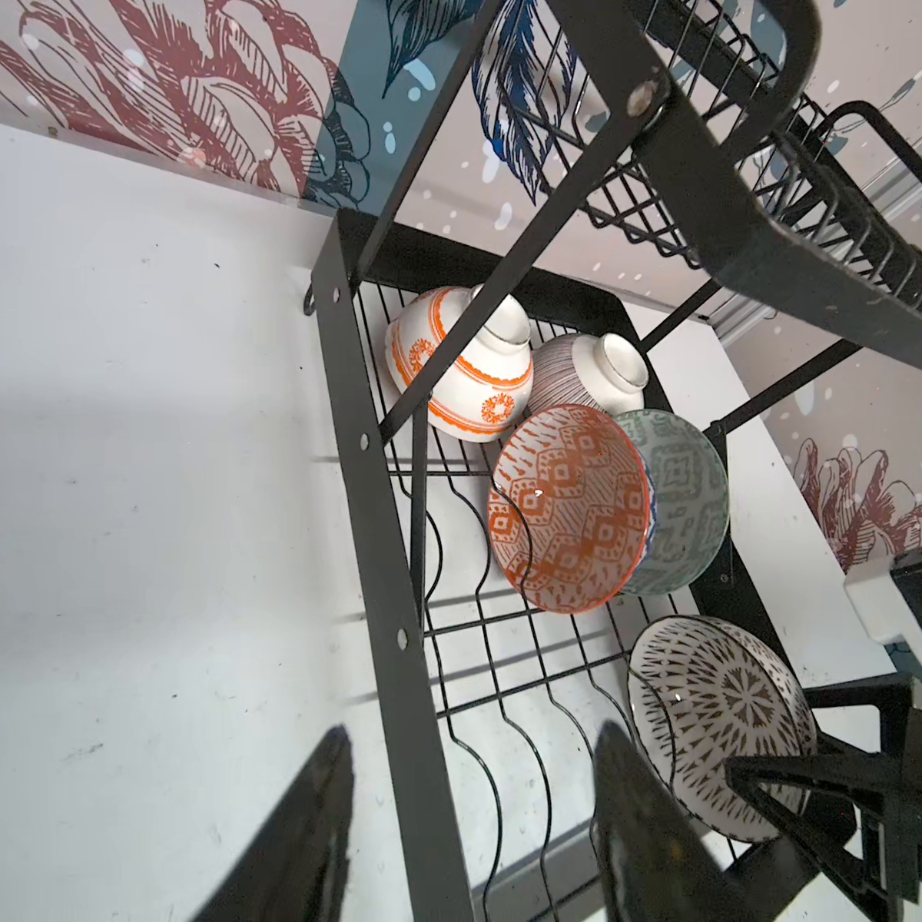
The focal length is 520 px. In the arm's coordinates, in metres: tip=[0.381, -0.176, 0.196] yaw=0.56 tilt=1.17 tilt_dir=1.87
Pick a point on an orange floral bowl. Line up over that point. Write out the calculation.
Orange floral bowl: at (482, 392)
Where the gripper would land: (242, 815)
Error right in the picture ≈ 0.082 m
Error up in the picture ≈ 0.210 m
Picture right, in the arm's axes = (cos(yaw), sin(yaw)) = (cos(0.56), sin(0.56)) = (0.847, 0.531)
Picture up, in the arm's axes = (-sin(yaw), cos(yaw)) = (-0.531, 0.847)
Move = error right × picture right + error up × picture up = 0.082 × (0.847, 0.531) + 0.210 × (-0.531, 0.847) = (-0.042, 0.221) m
Target = tip + move = (0.381, -0.176) + (-0.042, 0.221) = (0.339, 0.045) m
Distance to move = √((-0.042)² + 0.221²) = 0.225 m
Lined up already (within 0.02 m)? 0.225 ≥ 0.02, so no
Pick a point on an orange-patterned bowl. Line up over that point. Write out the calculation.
Orange-patterned bowl: at (568, 513)
Where the gripper would land: (242, 815)
Error right in the picture ≈ 0.163 m
Error up in the picture ≈ 0.161 m
Picture right, in the arm's axes = (cos(yaw), sin(yaw)) = (cos(0.56), sin(0.56)) = (0.847, 0.531)
Picture up, in the arm's axes = (-sin(yaw), cos(yaw)) = (-0.531, 0.847)
Move = error right × picture right + error up × picture up = 0.163 × (0.847, 0.531) + 0.161 × (-0.531, 0.847) = (0.053, 0.223) m
Target = tip + move = (0.381, -0.176) + (0.053, 0.223) = (0.434, 0.047) m
Distance to move = √(0.053² + 0.223²) = 0.229 m
Lined up already (within 0.02 m)? 0.229 ≥ 0.02, so no
